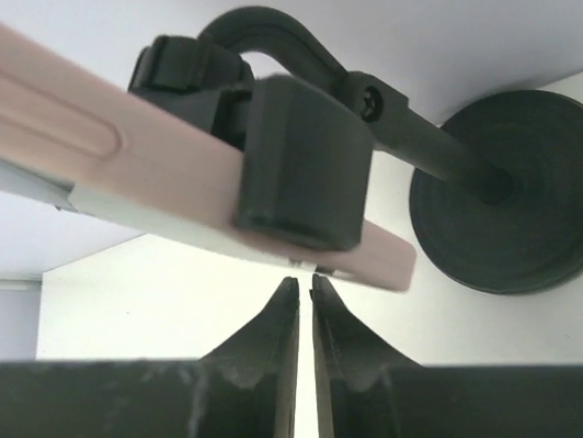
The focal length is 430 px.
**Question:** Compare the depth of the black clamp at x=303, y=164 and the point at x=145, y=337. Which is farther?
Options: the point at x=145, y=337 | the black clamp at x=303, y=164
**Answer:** the point at x=145, y=337

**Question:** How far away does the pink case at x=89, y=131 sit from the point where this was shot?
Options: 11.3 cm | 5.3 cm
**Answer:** 5.3 cm

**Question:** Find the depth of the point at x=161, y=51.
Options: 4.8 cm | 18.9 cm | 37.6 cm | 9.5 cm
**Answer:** 9.5 cm

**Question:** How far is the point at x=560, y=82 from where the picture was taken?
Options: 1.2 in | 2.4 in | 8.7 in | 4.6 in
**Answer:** 8.7 in

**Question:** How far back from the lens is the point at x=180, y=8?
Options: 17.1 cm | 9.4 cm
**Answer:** 17.1 cm

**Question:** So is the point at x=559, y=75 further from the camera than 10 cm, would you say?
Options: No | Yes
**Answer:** Yes

